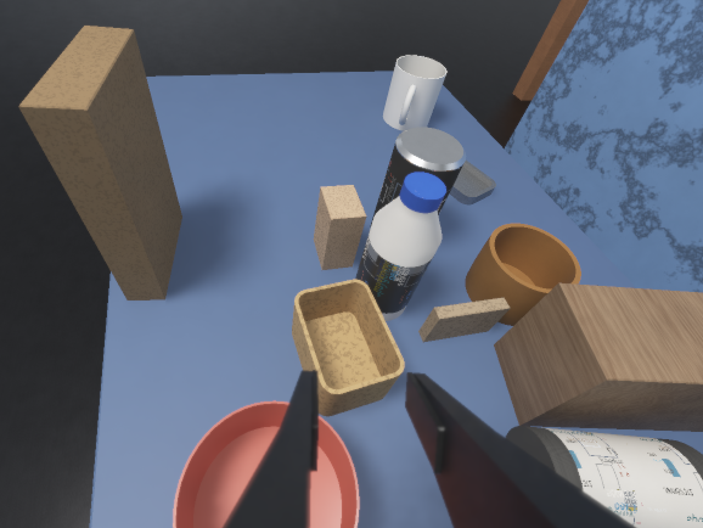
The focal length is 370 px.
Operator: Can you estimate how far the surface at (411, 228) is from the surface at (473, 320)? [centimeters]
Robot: 12
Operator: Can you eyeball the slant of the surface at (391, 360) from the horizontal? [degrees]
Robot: 90
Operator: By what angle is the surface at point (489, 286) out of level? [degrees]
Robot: 89
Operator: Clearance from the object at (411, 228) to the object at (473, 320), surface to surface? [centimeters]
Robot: 2
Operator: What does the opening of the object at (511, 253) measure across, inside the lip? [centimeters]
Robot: 8
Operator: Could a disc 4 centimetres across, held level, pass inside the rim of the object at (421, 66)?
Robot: yep
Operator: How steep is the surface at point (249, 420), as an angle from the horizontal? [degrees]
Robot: 89
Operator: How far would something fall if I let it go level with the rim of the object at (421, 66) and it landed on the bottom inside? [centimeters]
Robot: 8
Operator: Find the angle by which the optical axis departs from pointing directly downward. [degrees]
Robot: 39
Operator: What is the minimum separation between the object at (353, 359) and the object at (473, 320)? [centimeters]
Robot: 5
